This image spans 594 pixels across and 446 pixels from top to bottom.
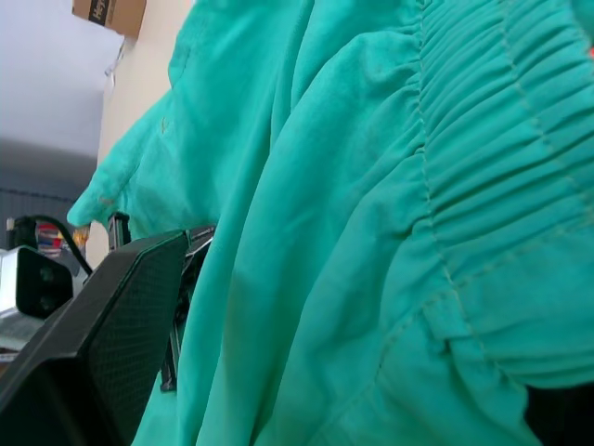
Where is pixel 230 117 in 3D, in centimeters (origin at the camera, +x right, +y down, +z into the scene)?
(-3.2, -4.9, 17.3)

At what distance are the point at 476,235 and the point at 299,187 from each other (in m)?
0.051

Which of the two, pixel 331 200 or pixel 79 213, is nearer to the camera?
pixel 331 200

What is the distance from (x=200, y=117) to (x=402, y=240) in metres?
0.126

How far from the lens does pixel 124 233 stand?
0.246m

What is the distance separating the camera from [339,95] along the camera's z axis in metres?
0.097

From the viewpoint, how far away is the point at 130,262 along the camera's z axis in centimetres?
7.1

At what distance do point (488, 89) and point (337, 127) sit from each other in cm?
3.9

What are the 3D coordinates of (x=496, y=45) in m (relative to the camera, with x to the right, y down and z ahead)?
(0.040, -0.035, 0.073)

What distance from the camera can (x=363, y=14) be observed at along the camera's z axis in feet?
0.345

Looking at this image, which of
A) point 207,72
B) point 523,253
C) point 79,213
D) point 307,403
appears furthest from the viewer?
point 79,213

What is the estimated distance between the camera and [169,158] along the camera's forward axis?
183mm

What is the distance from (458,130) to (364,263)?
1.27 inches

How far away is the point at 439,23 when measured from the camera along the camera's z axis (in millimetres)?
86

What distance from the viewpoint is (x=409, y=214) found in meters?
0.073

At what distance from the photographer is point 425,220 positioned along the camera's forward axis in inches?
2.79

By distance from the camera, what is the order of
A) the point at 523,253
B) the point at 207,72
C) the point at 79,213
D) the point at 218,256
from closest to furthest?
the point at 523,253 < the point at 218,256 < the point at 207,72 < the point at 79,213

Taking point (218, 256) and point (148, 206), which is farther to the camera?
point (148, 206)

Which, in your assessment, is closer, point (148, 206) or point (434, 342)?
point (434, 342)

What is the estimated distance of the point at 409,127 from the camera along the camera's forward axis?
0.083 metres

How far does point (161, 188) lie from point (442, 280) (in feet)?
0.554

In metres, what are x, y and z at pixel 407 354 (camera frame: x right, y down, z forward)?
(0.020, 0.025, 0.067)

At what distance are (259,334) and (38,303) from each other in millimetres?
176
